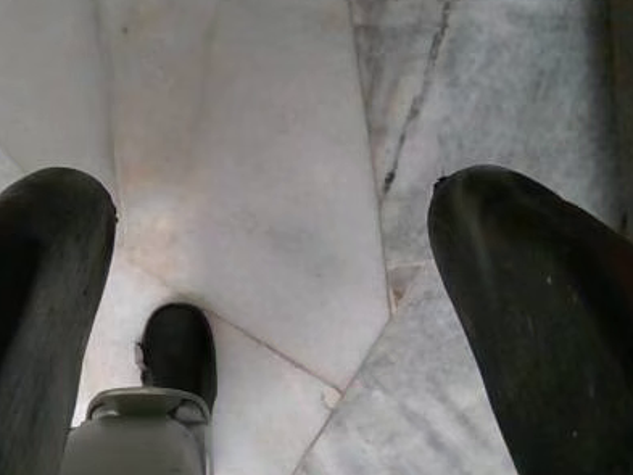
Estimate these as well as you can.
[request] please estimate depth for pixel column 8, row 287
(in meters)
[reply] Depth: 0.064 m.
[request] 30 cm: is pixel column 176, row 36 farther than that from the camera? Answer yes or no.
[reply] Yes.
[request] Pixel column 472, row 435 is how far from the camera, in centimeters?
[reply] Maybe 65.4 cm.
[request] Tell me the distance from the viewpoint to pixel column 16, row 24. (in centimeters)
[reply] I'd estimate 59.1 cm.
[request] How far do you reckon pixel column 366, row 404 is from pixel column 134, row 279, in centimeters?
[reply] Roughly 25.9 cm.
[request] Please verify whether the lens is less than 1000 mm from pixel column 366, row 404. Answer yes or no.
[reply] Yes.
